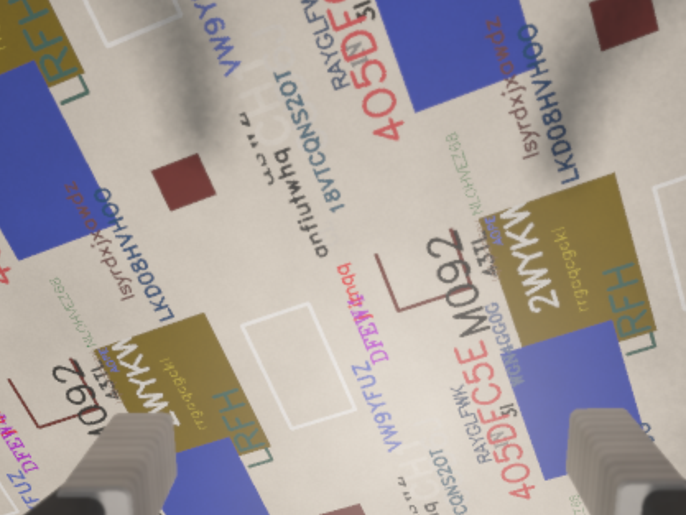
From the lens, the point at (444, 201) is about 17 cm away.
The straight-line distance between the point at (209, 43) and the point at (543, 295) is 10 cm.
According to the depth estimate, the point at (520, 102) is 16 cm from the camera.
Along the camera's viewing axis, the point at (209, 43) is 17 cm out.
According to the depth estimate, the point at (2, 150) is 18 cm from the camera.
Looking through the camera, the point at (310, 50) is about 16 cm away.
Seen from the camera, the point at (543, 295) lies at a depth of 18 cm.
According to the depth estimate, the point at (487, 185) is 17 cm from the camera.
